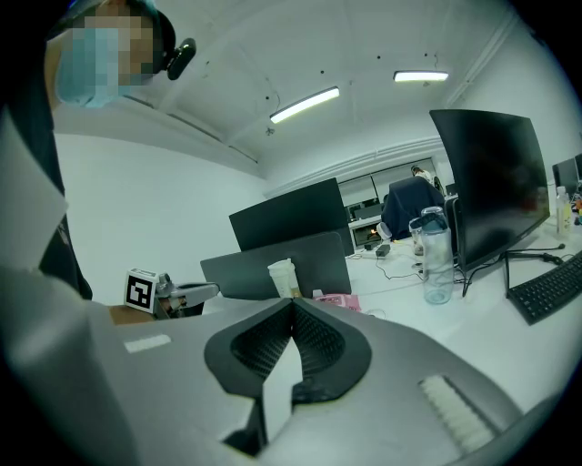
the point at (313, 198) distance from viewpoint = 60.1 centimeters
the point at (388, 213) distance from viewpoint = 91.0 centimeters
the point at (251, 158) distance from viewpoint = 343.4 centimeters
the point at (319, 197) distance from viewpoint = 59.4 centimeters
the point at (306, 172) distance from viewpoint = 308.4 centimeters
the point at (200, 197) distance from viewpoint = 178.6 centimeters
